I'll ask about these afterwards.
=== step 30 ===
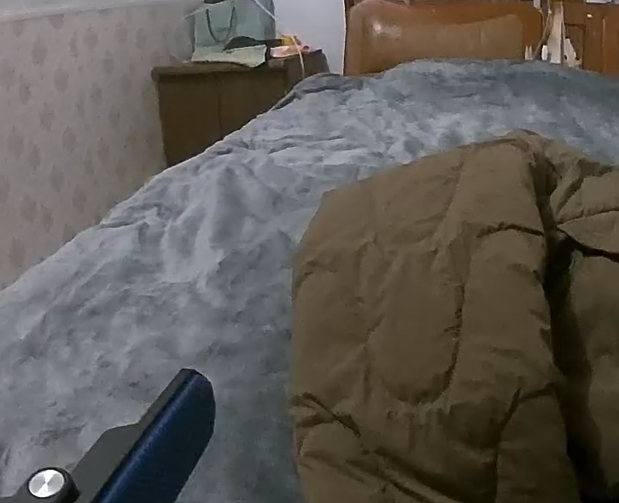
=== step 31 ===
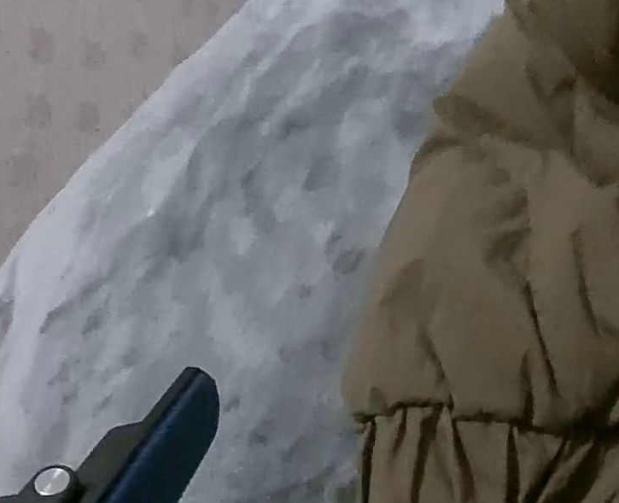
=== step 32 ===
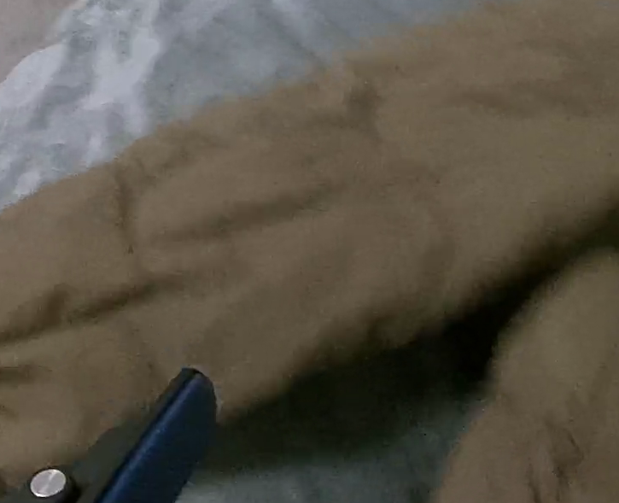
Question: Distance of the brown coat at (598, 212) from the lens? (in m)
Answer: 0.17 metres

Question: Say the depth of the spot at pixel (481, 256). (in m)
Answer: 0.18 metres

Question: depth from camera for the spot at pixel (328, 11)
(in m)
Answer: 0.39 metres

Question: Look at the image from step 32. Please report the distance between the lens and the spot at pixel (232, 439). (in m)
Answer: 0.21 metres

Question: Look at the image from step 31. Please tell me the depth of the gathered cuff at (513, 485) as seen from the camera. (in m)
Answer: 0.10 metres

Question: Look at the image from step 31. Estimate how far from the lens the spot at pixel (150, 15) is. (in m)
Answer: 1.27 metres

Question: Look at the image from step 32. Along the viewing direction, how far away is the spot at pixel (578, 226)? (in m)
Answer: 0.17 metres

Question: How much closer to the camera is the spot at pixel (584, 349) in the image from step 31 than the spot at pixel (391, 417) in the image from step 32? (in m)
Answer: 0.10 metres

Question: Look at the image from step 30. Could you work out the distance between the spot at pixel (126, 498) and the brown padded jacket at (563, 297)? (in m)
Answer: 0.33 metres

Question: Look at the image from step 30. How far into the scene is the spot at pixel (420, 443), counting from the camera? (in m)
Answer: 0.29 metres

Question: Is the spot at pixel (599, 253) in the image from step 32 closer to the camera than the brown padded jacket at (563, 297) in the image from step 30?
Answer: yes

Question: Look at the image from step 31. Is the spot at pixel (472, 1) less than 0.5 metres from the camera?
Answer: yes

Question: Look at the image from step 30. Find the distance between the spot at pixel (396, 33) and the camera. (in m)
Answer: 2.15 metres

